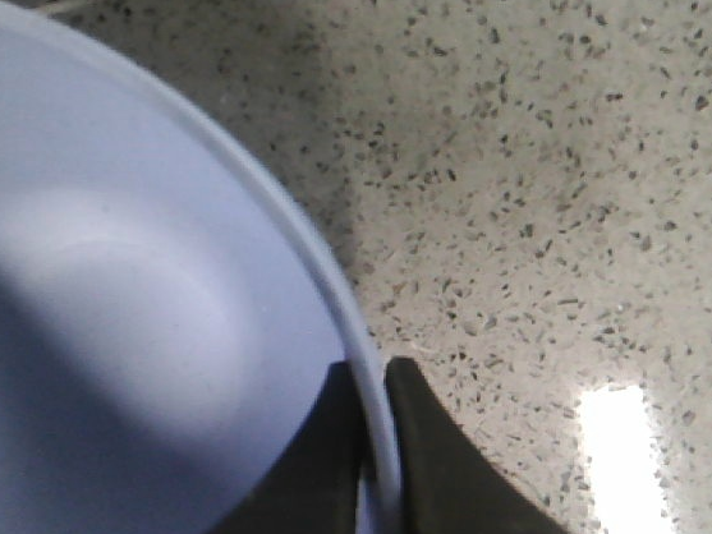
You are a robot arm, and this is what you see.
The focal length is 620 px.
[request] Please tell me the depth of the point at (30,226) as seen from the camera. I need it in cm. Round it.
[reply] 14
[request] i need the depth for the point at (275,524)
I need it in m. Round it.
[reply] 0.07
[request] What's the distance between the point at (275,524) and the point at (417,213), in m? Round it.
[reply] 0.10
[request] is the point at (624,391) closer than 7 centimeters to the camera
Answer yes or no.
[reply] no
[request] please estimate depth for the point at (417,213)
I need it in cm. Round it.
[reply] 15
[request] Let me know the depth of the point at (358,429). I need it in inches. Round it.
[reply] 4
